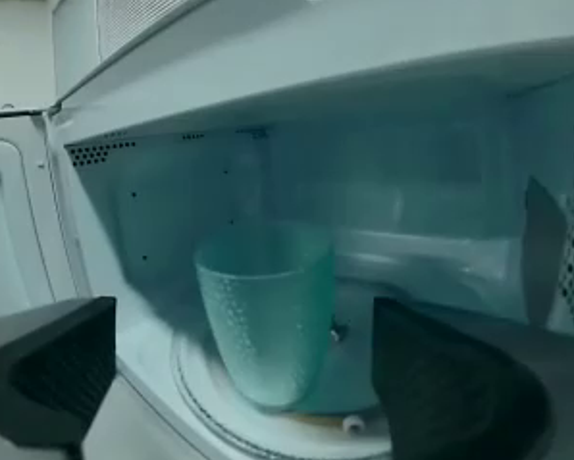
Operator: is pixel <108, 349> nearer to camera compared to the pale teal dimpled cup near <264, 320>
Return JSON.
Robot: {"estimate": true}
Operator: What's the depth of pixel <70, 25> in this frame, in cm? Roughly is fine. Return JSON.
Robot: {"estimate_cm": 149}
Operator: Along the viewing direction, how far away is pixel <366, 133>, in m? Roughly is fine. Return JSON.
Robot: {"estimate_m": 0.32}
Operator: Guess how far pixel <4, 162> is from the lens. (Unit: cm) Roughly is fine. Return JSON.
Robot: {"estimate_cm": 14}
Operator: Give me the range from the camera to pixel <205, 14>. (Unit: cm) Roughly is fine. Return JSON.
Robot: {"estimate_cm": 6}
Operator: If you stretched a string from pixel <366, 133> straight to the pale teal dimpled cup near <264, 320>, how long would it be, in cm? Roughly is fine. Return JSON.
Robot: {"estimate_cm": 25}
